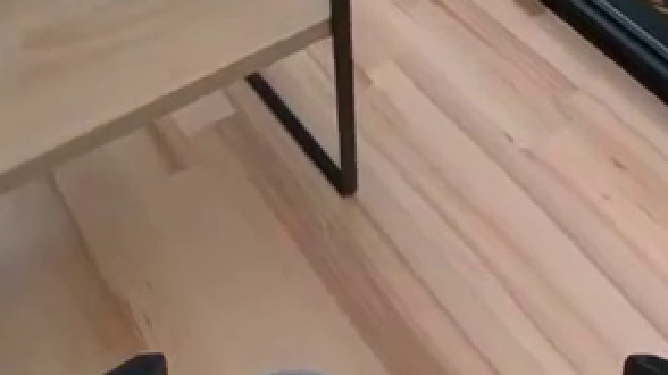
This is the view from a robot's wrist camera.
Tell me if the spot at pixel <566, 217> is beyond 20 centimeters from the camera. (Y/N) Y
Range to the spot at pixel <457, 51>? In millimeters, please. 566
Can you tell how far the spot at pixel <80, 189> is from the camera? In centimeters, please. 50.3
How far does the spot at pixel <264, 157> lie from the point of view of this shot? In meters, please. 0.511
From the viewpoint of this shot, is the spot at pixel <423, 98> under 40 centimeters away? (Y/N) N
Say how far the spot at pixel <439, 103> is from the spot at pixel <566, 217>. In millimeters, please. 125
